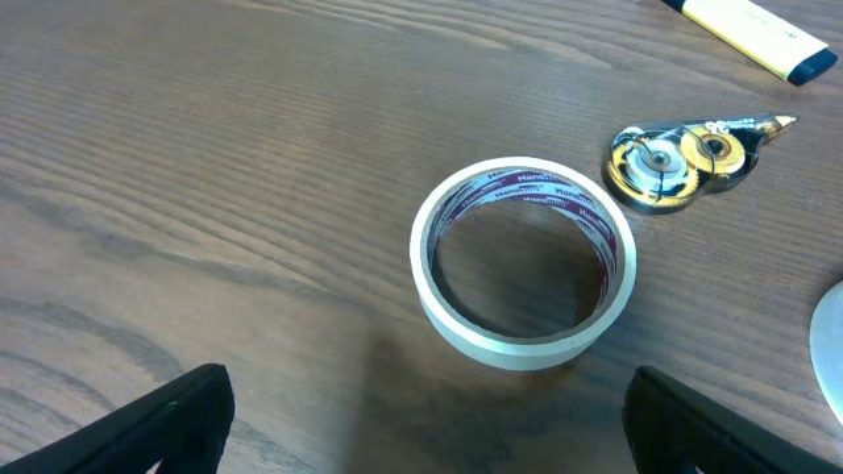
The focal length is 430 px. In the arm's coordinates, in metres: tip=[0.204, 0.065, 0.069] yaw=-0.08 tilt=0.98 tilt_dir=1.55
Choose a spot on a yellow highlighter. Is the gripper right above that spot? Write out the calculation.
Yellow highlighter: pixel (783, 48)
Where the gripper would land: (438, 428)
Gap right in the picture ≈ 0.190 m
Gap up in the picture ≈ 0.187 m
Picture right, in the arm's axes = (cos(yaw), sin(yaw)) = (cos(-0.08), sin(-0.08)) = (0.997, -0.080)
Picture up, in the arm's axes = (-sin(yaw), cos(yaw)) = (0.080, 0.997)
Move = gap right * picture right + gap up * picture up = 0.190 * (0.997, -0.080) + 0.187 * (0.080, 0.997) = (0.204, 0.171) m
New position = tip + move = (0.204, 0.065) + (0.204, 0.171) = (0.408, 0.236) m
Length of the move = sqrt(0.204^2 + 0.171^2) = 0.266 m
Lined up (within 0.02 m)? 0.266 >= 0.02, so no
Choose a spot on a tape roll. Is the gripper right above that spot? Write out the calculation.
Tape roll: pixel (519, 178)
Where the gripper would land: (438, 428)
Gap right in the picture ≈ 0.039 m
Gap up in the picture ≈ 0.103 m
Picture right, in the arm's axes = (cos(yaw), sin(yaw)) = (cos(-0.08), sin(-0.08)) = (0.997, -0.080)
Picture up, in the arm's axes = (-sin(yaw), cos(yaw)) = (0.080, 0.997)
Move = gap right * picture right + gap up * picture up = 0.039 * (0.997, -0.080) + 0.103 * (0.080, 0.997) = (0.047, 0.100) m
New position = tip + move = (0.204, 0.065) + (0.047, 0.100) = (0.251, 0.165) m
Length of the move = sqrt(0.047^2 + 0.100^2) = 0.110 m
Lined up (within 0.02 m)? 0.110 >= 0.02, so no
